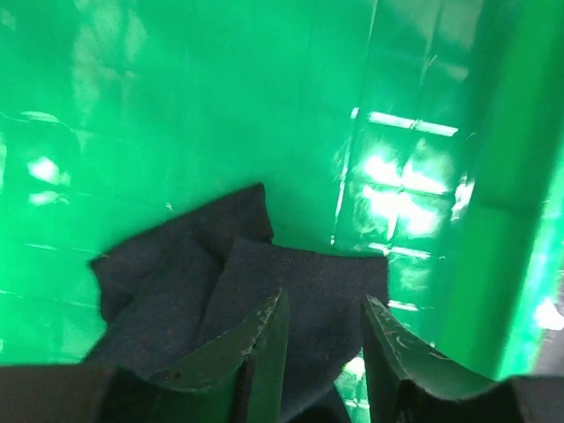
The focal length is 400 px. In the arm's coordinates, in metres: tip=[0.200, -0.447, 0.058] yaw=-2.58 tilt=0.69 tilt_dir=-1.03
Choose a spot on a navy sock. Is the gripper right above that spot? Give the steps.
Navy sock: at (300, 299)
Where the gripper would land: (325, 283)
Gap right in the image ≈ -0.011 m
Gap up in the image ≈ -0.006 m
Image right, in the arm's axes = (cos(yaw), sin(yaw)) = (cos(-2.58), sin(-2.58)) = (-0.846, -0.533)
Image up, in the arm's axes = (-sin(yaw), cos(yaw)) = (0.533, -0.846)
Move = gap right × image right + gap up × image up = -0.011 × (-0.846, -0.533) + (-0.006) × (0.533, -0.846) = (0.006, 0.011) m
New position = tip + move = (0.200, -0.447) + (0.006, 0.011) = (0.206, -0.436) m
Length of the move = √(0.006² + 0.011²) = 0.013 m
Lined up (within 0.02 m)? 0.013 < 0.02, so yes
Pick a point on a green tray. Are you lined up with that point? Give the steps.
Green tray: at (156, 103)
Where the gripper would land: (325, 283)
Gap right in the image ≈ -0.075 m
Gap up in the image ≈ 0.077 m
Image right, in the arm's axes = (cos(yaw), sin(yaw)) = (cos(-2.58), sin(-2.58)) = (-0.846, -0.533)
Image up, in the arm's axes = (-sin(yaw), cos(yaw)) = (0.533, -0.846)
Move = gap right × image right + gap up × image up = -0.075 × (-0.846, -0.533) + 0.077 × (0.533, -0.846) = (0.104, -0.025) m
New position = tip + move = (0.200, -0.447) + (0.104, -0.025) = (0.304, -0.472) m
Length of the move = √(0.104² + (-0.025)²) = 0.107 m
Lined up (within 0.02 m)? 0.107 ≥ 0.02, so no
